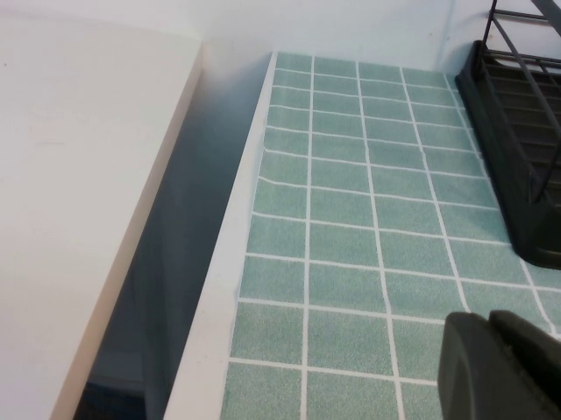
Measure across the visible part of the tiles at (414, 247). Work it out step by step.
True size ≈ 19.7 cm
Edges: (248, 236), (516, 255)
Size in the image = √((516 − 248)² + (255 − 236)²) = 269 px
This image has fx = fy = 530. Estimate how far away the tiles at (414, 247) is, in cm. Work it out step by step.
Distance from the camera = focal length × true size ÷ size in the image = 530 × 19.7 ÷ 269 = 38.8 cm
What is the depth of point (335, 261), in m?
0.37
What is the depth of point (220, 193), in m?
0.75
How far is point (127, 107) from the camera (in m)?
0.49
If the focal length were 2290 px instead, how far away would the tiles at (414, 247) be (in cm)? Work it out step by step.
Distance from the camera = focal length × true size ÷ size in the image = 2290 × 19.7 ÷ 269 = 167.7 cm
